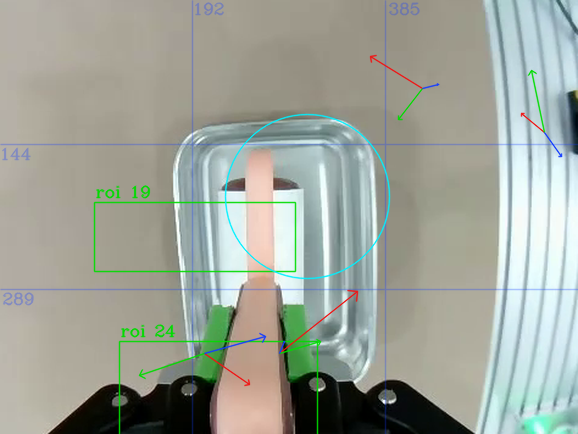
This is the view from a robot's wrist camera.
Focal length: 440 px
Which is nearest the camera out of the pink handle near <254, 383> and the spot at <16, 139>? pink handle near <254, 383>
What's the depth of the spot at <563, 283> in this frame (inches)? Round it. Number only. 20
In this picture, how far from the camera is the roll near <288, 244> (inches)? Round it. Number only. 8
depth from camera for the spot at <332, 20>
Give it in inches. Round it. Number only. 12
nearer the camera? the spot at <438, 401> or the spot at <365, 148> spot at <365, 148>
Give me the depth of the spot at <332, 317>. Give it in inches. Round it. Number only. 13
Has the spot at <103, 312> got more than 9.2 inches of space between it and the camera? yes
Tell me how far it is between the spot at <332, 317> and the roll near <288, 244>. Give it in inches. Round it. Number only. 6
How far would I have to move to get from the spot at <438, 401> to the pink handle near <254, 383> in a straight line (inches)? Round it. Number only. 12
